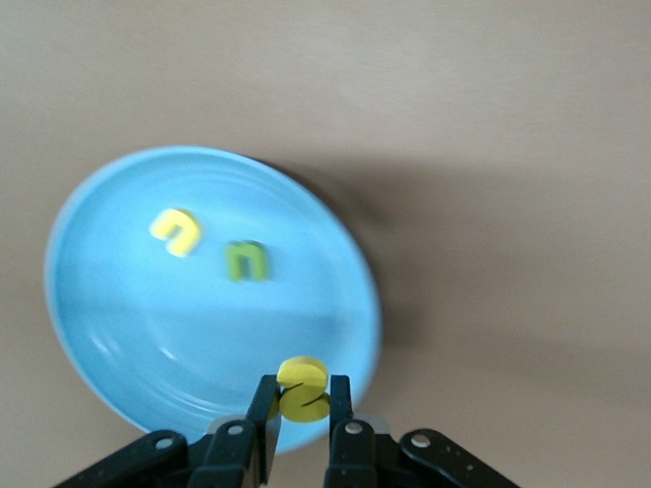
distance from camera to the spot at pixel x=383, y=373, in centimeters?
25 cm.

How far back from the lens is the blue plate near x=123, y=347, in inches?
10 in.

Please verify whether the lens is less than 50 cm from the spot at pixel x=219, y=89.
Yes.

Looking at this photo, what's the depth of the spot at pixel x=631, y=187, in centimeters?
20 cm.

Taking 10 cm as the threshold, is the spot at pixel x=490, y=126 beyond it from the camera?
Yes.

